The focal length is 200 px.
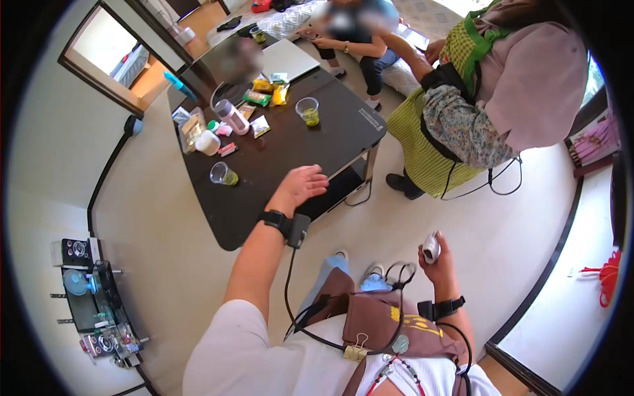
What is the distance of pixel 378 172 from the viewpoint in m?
1.250

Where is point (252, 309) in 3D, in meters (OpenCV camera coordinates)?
(-0.093, 0.155, 0.246)

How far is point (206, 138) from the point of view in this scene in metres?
0.735

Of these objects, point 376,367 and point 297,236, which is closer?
point 376,367

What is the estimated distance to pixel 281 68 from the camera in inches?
30.26

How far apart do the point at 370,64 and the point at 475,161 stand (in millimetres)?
902

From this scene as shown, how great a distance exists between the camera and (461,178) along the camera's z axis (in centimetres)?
48.9

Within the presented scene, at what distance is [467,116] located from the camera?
24.8cm

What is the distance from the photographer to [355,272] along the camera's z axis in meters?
1.107

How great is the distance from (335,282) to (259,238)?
14.47 inches

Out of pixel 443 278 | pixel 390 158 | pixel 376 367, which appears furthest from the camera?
pixel 390 158

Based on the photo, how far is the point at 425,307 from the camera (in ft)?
1.170

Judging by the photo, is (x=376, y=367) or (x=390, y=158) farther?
(x=390, y=158)

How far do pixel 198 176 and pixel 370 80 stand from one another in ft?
3.316

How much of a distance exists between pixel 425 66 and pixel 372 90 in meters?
0.833

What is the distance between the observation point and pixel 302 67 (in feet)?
2.486

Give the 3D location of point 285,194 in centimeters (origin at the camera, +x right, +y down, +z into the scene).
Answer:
(-6.8, -1.1, 43.3)

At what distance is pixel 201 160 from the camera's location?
30.72 inches

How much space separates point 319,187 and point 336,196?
697mm

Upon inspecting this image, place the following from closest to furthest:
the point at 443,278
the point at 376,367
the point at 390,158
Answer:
1. the point at 376,367
2. the point at 443,278
3. the point at 390,158

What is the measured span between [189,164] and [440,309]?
104.2 centimetres

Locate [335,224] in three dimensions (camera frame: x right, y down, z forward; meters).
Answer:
(0.103, 0.146, 1.197)
